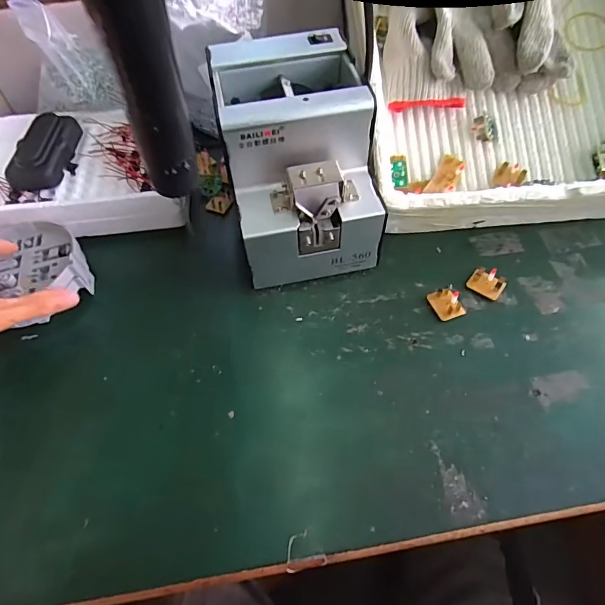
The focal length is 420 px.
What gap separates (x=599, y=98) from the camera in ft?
1.475

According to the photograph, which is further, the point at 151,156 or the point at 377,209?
the point at 377,209

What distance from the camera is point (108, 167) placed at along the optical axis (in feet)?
1.453

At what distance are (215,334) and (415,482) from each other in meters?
0.207

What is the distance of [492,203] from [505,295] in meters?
0.087

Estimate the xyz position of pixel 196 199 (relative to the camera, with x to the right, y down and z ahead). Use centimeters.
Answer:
(-12.1, -11.8, 47.9)

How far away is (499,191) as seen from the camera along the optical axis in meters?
0.375

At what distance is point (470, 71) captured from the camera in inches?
16.76

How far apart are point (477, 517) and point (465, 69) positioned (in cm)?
41.3

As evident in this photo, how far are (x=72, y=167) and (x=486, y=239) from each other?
1.465 ft

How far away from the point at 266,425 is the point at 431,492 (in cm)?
13.2

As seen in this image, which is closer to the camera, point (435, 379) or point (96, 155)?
point (435, 379)

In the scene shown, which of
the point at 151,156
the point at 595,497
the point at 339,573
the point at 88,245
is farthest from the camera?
the point at 339,573

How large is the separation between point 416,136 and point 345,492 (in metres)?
0.360

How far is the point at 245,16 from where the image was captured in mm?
457

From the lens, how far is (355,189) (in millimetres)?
364

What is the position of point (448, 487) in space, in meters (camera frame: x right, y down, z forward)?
(0.105, 0.134, 0.304)

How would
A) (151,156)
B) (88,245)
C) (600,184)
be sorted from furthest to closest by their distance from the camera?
1. (88,245)
2. (600,184)
3. (151,156)

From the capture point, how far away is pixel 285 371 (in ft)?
1.187

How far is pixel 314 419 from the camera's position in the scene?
1.117 feet

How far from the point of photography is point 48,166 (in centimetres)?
42.4

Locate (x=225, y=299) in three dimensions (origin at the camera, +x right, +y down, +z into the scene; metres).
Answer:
(-0.075, -0.003, 0.408)
